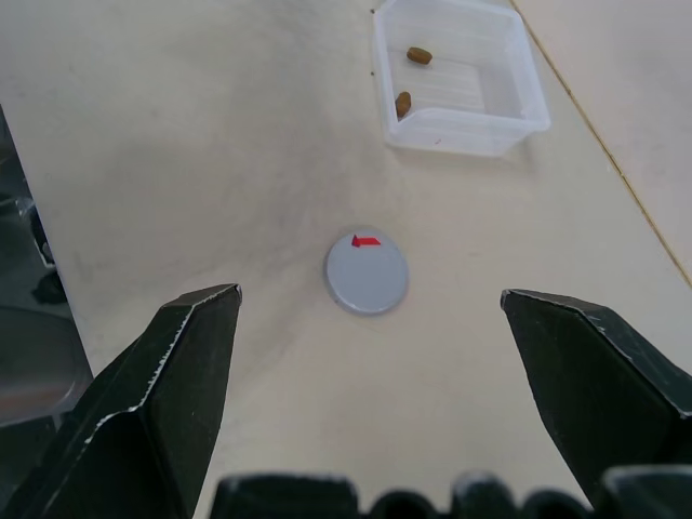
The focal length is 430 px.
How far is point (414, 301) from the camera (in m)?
0.260
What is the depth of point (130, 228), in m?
0.232
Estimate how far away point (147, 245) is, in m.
0.232
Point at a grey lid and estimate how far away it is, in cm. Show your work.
Location: (366, 270)
Edge pixels: (346, 234), (385, 312)
Size in the image = √((385 − 346)² + (312 − 234)²) = 87 px
Actual size ≈ 5.2 cm
Depth = focal length × actual size ÷ size in the image = 430 × 5.2 ÷ 87 = 25.7 cm
